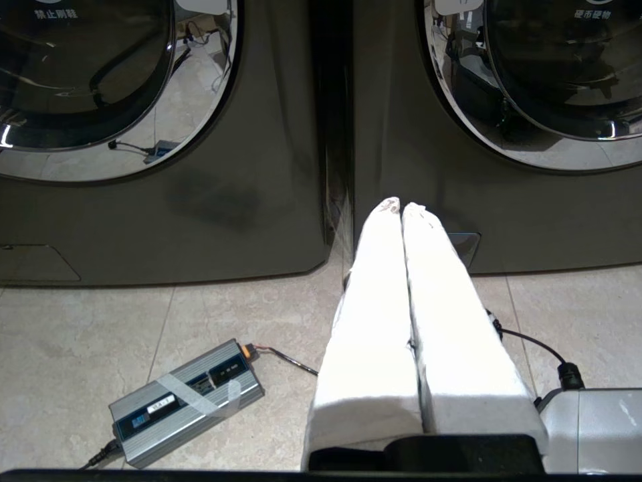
Is the grey power box more than 2in in width? Format: JSON -> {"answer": true}
